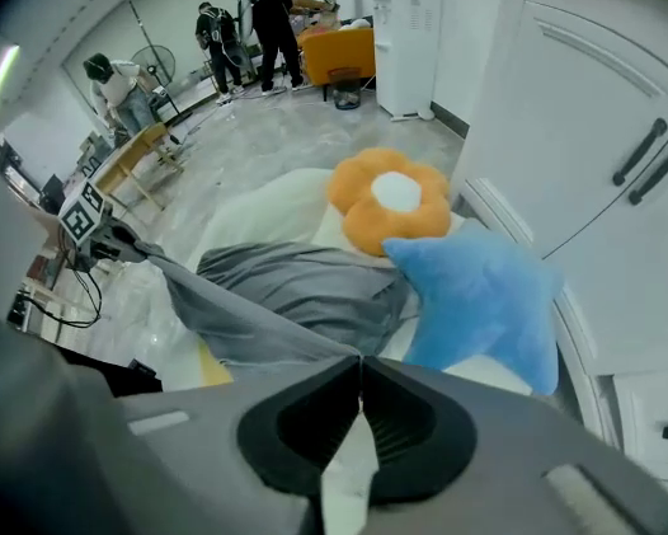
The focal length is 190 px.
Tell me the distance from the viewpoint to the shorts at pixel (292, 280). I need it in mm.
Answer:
357
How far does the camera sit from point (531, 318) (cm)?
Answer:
16.4
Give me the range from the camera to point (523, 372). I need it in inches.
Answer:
6.6
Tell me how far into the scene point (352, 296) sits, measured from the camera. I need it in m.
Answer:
0.331
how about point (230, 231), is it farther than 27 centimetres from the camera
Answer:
yes
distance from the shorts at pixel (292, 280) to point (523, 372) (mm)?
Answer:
403
